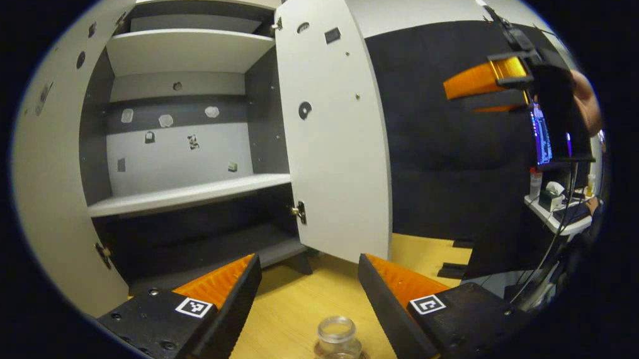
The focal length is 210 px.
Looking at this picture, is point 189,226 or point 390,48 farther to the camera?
point 390,48

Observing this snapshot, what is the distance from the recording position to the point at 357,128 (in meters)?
0.303

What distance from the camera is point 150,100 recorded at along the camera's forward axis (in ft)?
1.318

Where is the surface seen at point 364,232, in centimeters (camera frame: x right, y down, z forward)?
(7.8, 10.5, 33.1)

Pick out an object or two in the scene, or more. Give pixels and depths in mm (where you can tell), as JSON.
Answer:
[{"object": "white cabinet", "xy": [189, 193], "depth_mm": 322}, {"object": "small shelf", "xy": [570, 227]}]

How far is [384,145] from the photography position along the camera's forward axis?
276mm

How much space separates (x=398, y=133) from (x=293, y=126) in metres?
0.902

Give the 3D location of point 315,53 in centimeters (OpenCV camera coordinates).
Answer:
(-0.5, -28.7, 33.2)

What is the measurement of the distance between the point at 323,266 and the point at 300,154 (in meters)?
0.398

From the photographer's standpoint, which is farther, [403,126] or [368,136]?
[403,126]

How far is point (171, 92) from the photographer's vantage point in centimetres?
44.7

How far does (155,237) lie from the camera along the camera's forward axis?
1.426ft

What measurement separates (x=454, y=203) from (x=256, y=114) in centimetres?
125.5

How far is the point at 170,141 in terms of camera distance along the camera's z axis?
0.471 meters

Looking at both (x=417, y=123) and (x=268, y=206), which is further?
(x=417, y=123)

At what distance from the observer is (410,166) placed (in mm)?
1157

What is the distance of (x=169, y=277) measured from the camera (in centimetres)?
29.6

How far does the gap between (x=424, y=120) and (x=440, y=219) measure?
0.748m
